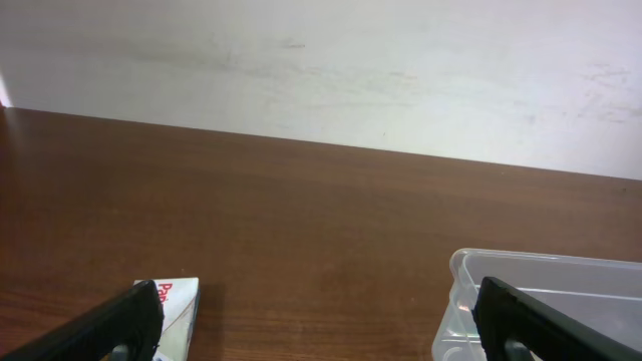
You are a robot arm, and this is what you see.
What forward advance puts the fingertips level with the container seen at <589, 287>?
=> That'd be 12.3 cm.
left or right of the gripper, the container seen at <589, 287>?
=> The container seen at <589, 287>? right.
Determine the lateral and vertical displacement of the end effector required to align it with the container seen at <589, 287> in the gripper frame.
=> Shift 21.3 cm to the right and 11.7 cm down.
